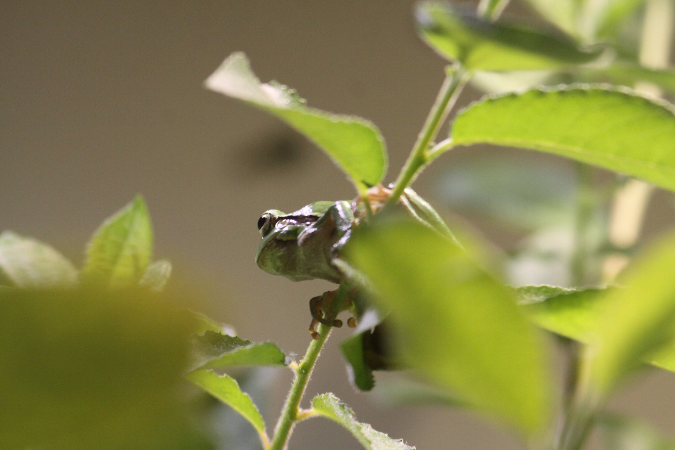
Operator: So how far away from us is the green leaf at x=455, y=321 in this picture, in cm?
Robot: 11.1 cm
